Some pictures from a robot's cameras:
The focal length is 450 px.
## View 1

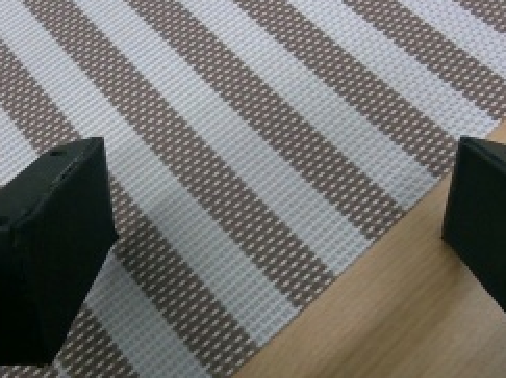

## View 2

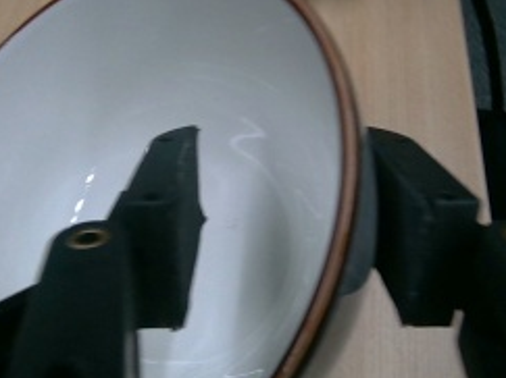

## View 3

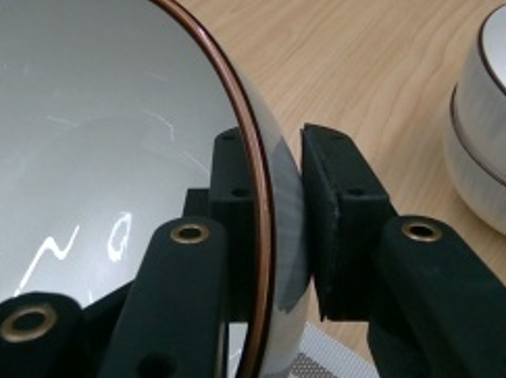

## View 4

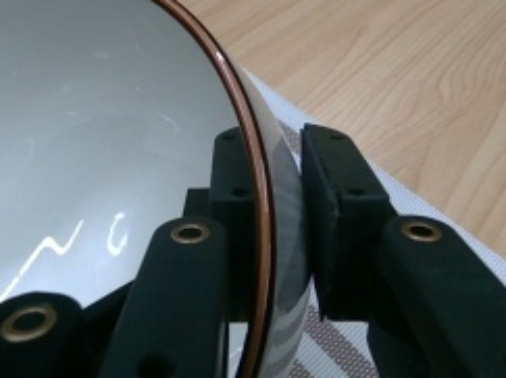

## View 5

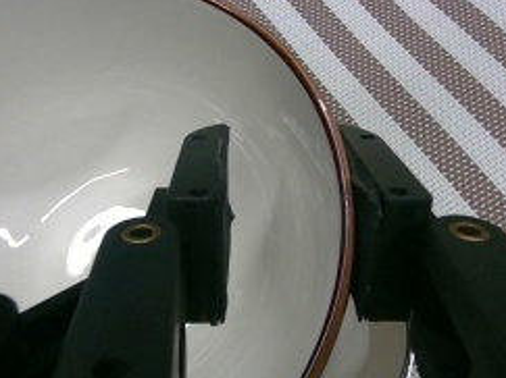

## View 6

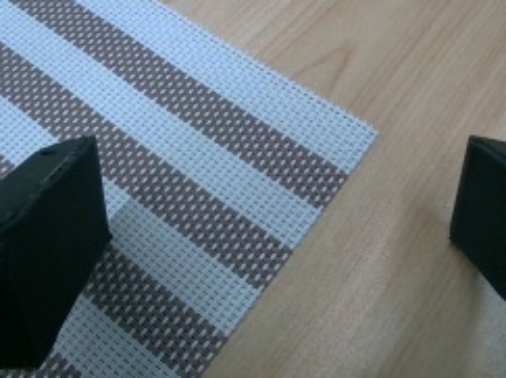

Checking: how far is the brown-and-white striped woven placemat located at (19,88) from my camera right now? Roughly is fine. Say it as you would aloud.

Twelve centimetres

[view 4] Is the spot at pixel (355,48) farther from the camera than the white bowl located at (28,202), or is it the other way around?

The spot at pixel (355,48)

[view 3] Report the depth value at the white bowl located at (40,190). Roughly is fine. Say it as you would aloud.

Eighteen centimetres

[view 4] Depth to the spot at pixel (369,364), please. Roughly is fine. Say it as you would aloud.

Twenty centimetres

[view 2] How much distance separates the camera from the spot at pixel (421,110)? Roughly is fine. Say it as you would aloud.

Twenty-three centimetres

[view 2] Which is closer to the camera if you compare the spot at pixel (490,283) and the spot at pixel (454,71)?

The spot at pixel (490,283)

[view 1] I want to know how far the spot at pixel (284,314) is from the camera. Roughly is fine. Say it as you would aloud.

Ten centimetres

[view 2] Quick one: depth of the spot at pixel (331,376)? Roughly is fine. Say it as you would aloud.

Eighteen centimetres

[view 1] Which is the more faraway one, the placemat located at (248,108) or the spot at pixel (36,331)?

The placemat located at (248,108)

